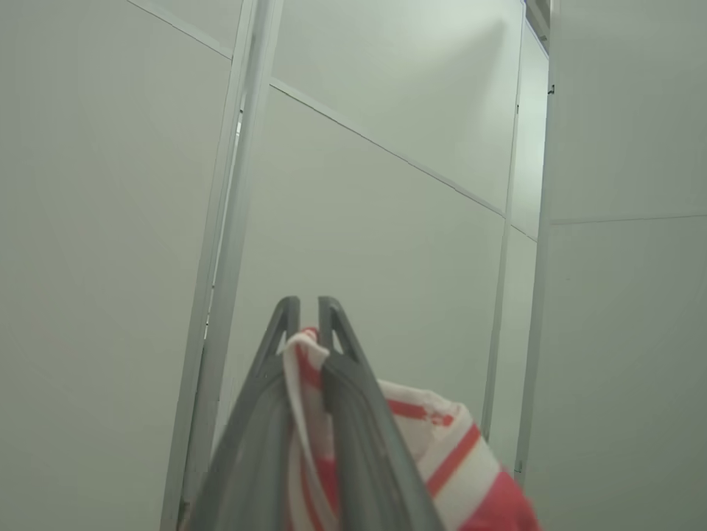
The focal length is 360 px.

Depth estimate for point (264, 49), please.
0.616 meters.
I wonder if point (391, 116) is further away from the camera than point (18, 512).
Yes.
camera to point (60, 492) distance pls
0.413 meters.
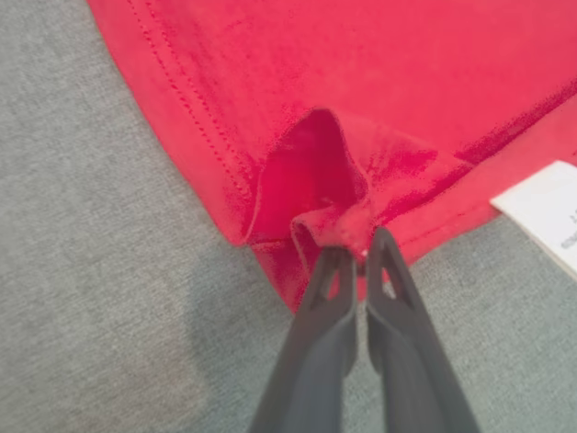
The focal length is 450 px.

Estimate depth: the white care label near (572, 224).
0.101 meters.
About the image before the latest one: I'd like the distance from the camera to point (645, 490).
0.709 meters.
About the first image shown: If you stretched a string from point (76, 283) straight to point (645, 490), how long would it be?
1.050 meters.
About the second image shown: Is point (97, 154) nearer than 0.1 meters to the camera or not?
No.
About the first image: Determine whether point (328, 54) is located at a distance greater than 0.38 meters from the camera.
Yes.
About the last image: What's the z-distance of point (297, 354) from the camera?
0.071 meters.
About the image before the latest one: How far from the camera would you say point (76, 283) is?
0.435 meters.
